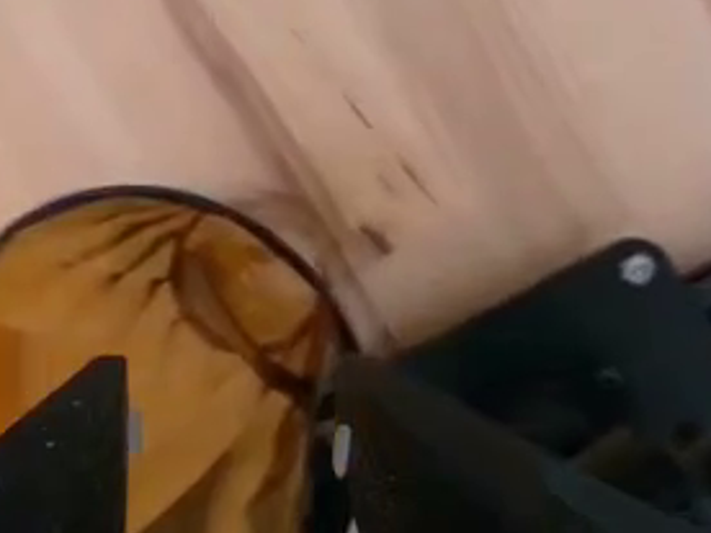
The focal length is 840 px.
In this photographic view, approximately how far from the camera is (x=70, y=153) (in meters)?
0.306

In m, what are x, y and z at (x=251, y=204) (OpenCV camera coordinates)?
(-0.039, -0.023, 0.308)

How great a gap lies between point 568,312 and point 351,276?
0.073 meters

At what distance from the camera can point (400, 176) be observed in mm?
306

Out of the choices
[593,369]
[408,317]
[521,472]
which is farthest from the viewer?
[408,317]

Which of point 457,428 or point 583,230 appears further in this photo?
point 583,230

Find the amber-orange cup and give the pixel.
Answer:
(142,392)

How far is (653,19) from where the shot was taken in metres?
0.296

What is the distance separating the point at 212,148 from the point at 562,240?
12.5 centimetres

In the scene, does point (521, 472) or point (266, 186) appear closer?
point (521, 472)

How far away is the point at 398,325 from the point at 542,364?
0.052 meters

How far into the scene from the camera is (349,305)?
31.4 centimetres

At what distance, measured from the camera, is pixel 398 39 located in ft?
0.977

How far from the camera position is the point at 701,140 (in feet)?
0.992

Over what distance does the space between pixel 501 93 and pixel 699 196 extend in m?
0.071

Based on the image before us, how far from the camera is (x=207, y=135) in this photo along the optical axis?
304 mm

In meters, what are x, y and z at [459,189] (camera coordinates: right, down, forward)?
(0.034, -0.027, 0.306)

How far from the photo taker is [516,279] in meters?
0.311
